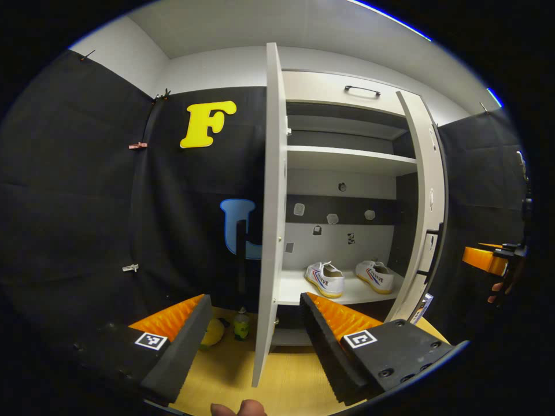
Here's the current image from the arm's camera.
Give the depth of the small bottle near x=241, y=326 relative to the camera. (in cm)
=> 55.5 cm.
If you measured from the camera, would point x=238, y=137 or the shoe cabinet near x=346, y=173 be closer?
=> The shoe cabinet near x=346, y=173.
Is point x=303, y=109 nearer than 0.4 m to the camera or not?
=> No.
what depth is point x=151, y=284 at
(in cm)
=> 73.8 cm.
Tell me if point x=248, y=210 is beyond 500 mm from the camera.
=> Yes.
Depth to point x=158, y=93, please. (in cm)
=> 81.3 cm.
